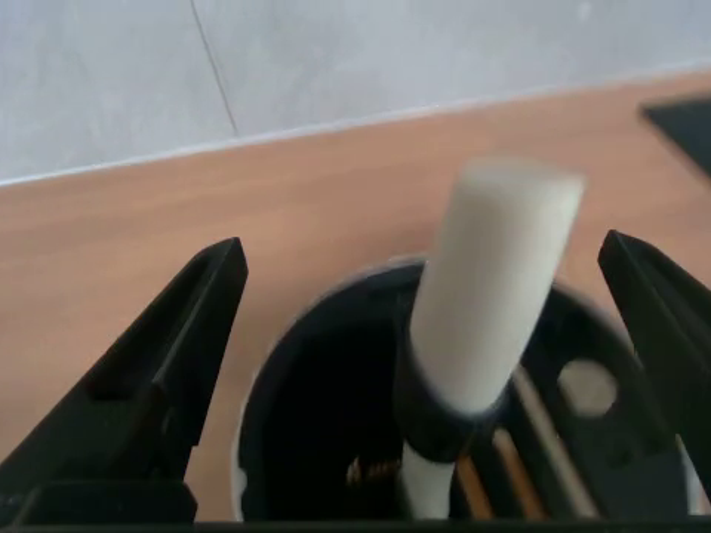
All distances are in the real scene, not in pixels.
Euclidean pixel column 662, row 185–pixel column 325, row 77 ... 43 cm
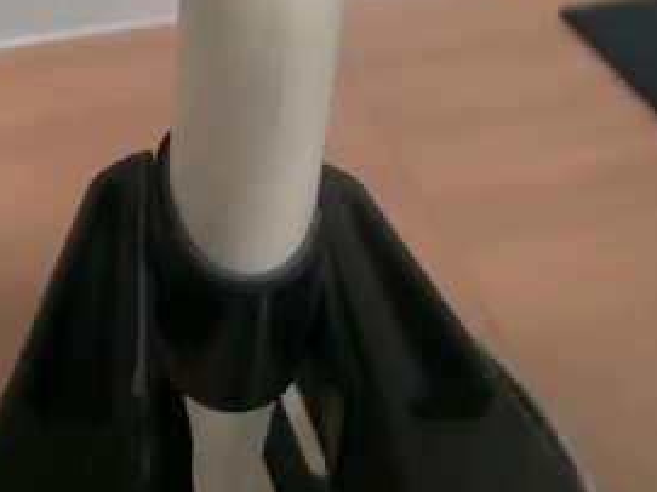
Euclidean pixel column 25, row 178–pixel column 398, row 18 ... 33 cm
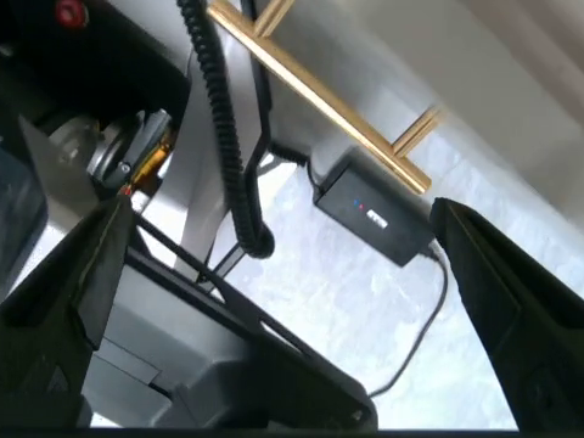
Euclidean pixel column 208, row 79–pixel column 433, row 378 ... 90 cm
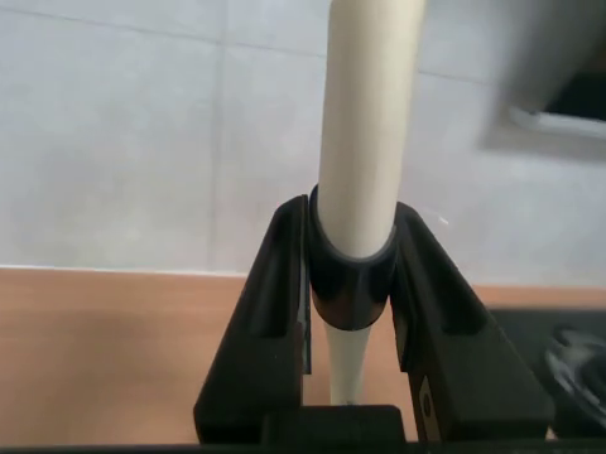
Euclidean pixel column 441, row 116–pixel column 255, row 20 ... 33 cm
